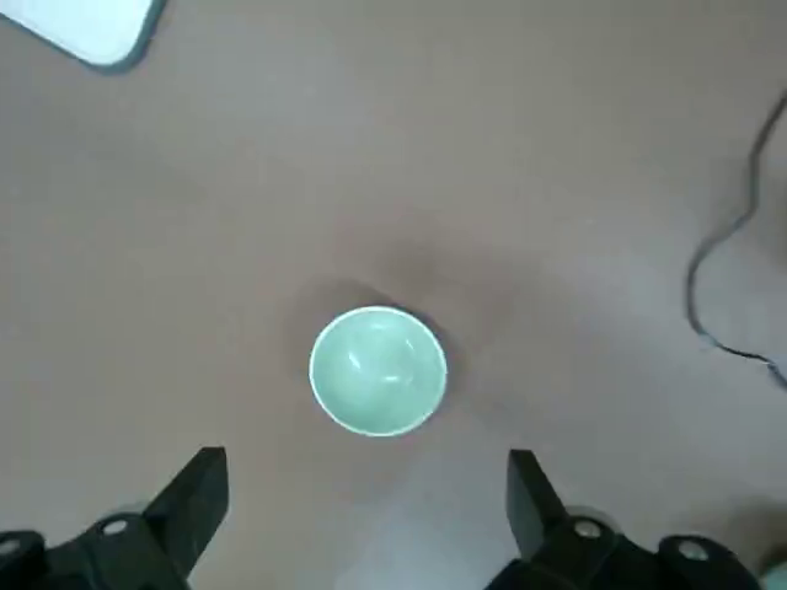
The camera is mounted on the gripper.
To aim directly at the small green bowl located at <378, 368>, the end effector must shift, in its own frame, down.
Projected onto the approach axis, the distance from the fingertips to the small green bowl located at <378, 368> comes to 31 centimetres.
